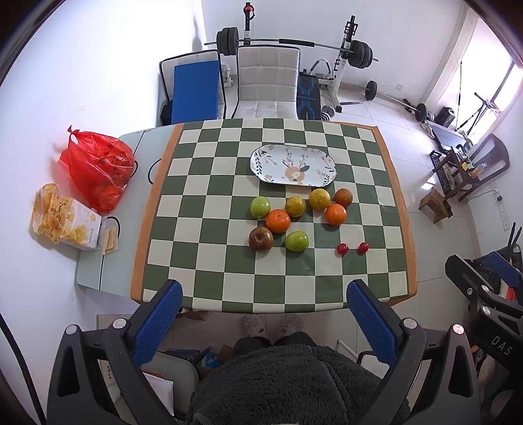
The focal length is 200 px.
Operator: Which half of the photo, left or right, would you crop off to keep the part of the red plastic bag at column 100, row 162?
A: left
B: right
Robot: B: right
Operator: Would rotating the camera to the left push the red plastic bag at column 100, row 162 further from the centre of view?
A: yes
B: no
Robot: B: no
